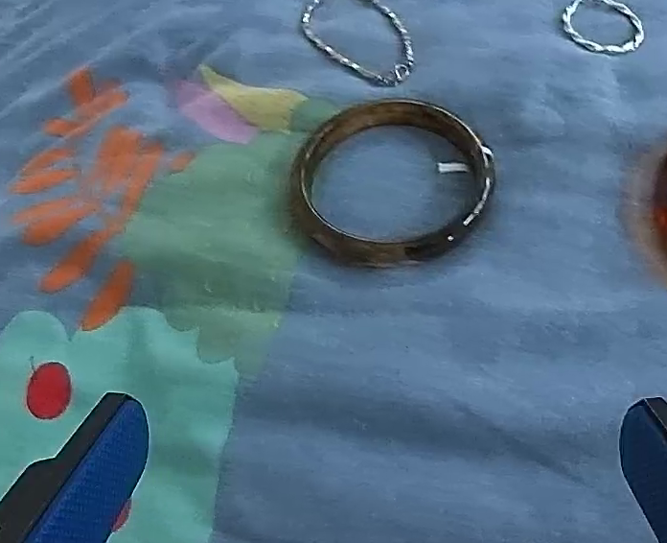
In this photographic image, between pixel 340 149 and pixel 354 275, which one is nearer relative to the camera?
pixel 354 275

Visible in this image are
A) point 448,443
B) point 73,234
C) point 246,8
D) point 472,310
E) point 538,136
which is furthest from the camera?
point 246,8

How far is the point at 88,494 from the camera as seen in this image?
0.293 feet

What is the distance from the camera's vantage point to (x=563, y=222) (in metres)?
0.200

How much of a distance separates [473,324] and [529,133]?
8.5 centimetres

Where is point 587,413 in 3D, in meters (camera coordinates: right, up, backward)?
(0.075, -0.044, -0.162)

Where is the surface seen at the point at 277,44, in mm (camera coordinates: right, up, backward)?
(-29, 110, -274)

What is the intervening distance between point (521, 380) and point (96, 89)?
25.5 cm

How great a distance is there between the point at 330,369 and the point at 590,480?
8.8cm

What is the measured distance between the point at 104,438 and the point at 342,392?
0.317ft

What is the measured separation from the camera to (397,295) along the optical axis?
19.7 centimetres

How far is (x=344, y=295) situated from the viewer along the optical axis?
201 millimetres

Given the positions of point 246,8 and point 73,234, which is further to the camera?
point 246,8

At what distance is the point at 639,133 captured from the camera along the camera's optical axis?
209 mm

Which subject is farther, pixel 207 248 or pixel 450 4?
pixel 450 4

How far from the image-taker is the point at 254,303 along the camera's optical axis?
206mm

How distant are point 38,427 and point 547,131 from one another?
0.231m

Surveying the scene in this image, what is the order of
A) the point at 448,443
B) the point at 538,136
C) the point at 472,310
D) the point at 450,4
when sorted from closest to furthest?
the point at 448,443
the point at 472,310
the point at 538,136
the point at 450,4

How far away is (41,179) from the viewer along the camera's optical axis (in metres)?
0.265

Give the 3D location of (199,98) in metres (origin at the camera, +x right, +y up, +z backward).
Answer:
(-0.064, 0.080, -0.265)

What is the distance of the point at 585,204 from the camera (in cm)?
20.1

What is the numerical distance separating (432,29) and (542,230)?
12.0 centimetres

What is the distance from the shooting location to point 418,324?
190mm
